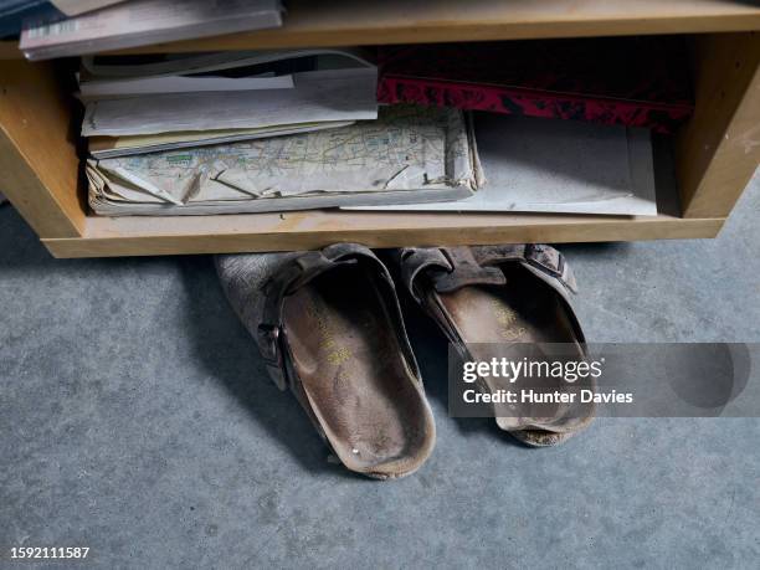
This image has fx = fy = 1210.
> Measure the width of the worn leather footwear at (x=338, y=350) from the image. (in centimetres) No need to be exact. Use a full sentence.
A grasp on the worn leather footwear at (x=338, y=350) requires a jaw opening of about 12 cm.
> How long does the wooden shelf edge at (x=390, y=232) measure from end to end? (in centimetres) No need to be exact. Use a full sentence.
From one end to the other, the wooden shelf edge at (x=390, y=232) is roughly 57 cm.
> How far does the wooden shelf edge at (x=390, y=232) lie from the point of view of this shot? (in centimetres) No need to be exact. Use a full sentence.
From the lens, the wooden shelf edge at (x=390, y=232) is about 101 cm away.
